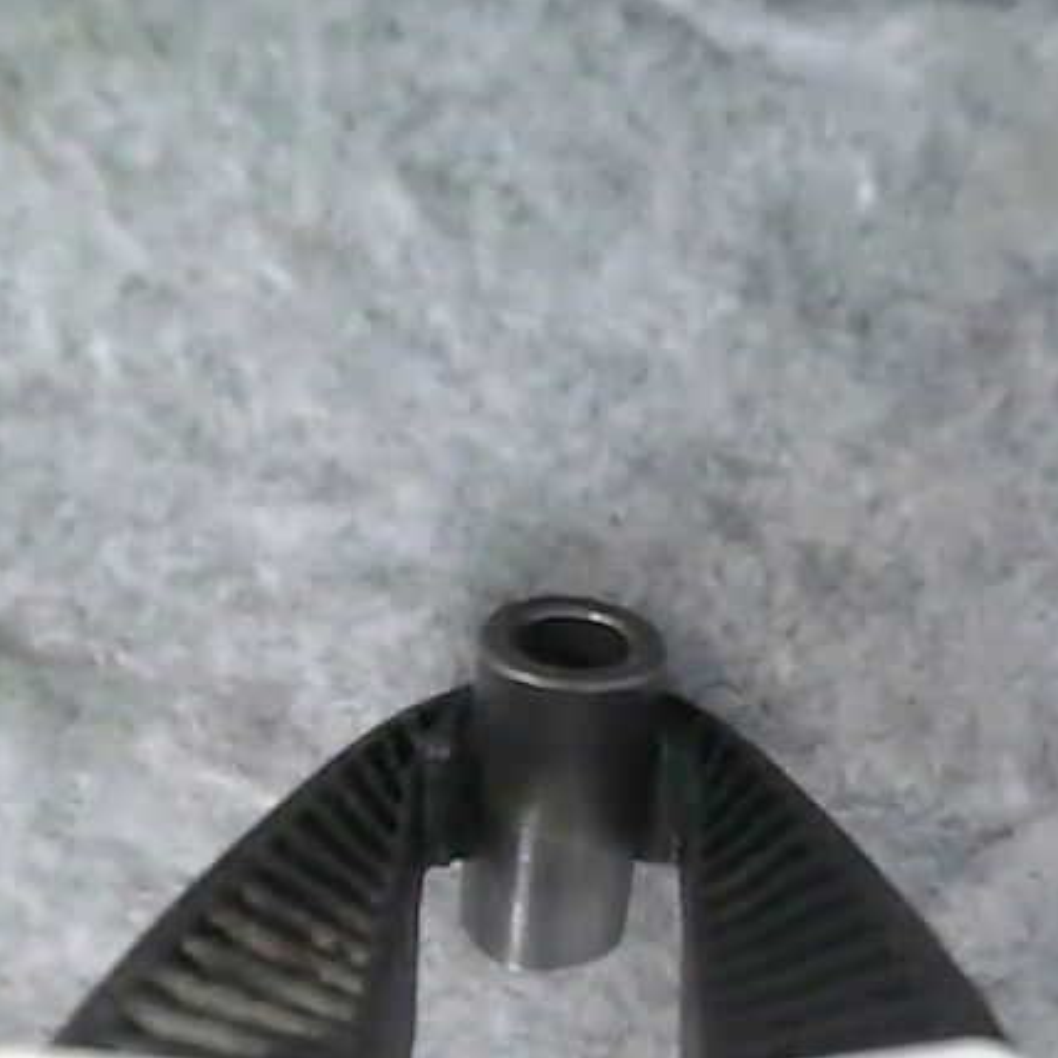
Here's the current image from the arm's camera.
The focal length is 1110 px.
Measured across, the black sleeve comes to 1.9 centimetres.
At its longest, the black sleeve measures roughly 3.8 centimetres.
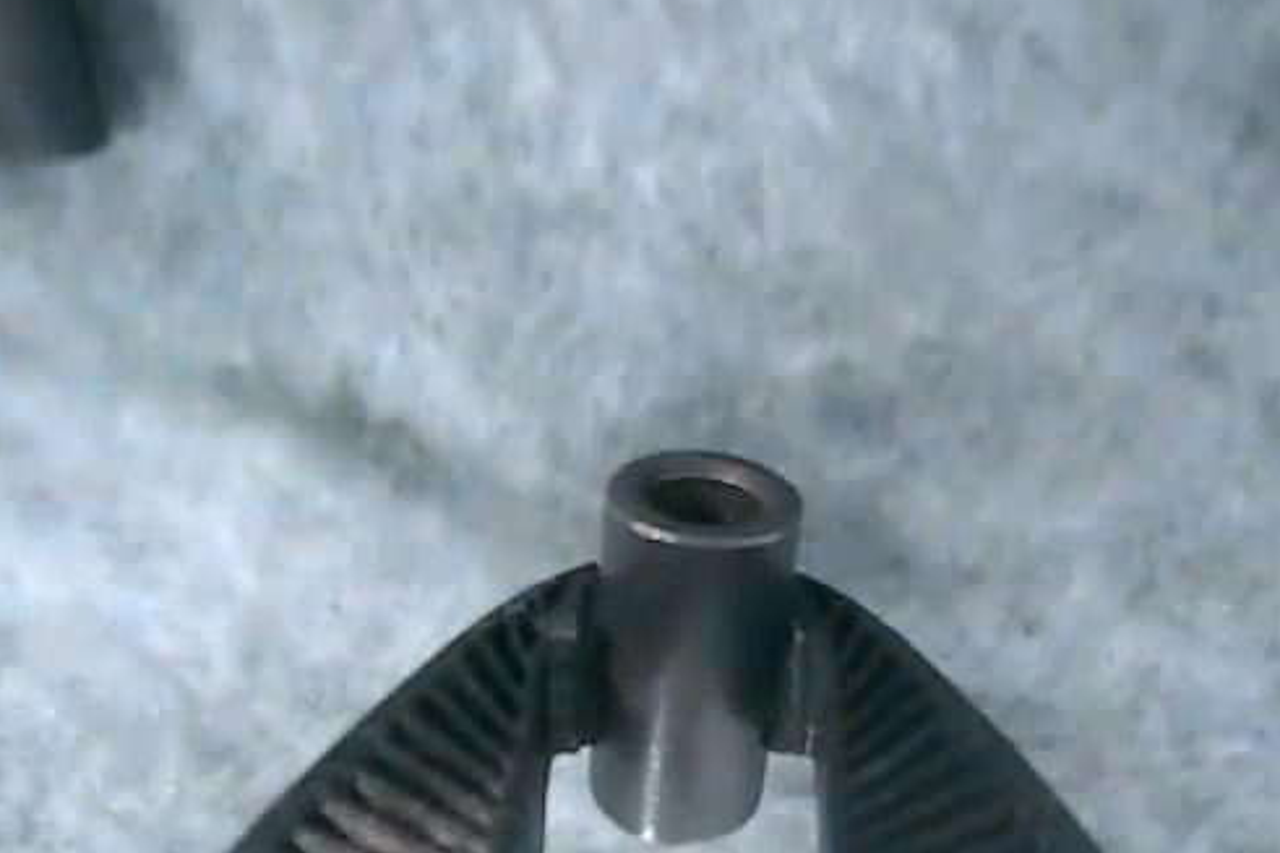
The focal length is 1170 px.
Measured across, the sleeve comes to 1.8 centimetres.
At its longest, the sleeve measures roughly 3.8 centimetres.
